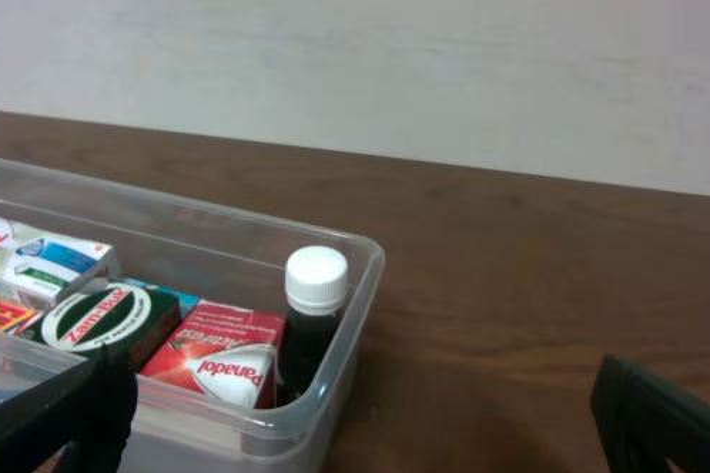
[INFO] the container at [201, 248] fingertip range (m): 0.241
[INFO] lateral move to align with the green ointment box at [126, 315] (m; positive means right): -0.136
[INFO] forward distance from the jaw tips along the gripper's pointing direction to the green ointment box (m): 0.142
[INFO] forward reach from the gripper tips to the white cap at [318, 265] (m): 0.115
[INFO] the white cap at [318, 265] L/R of the gripper: left
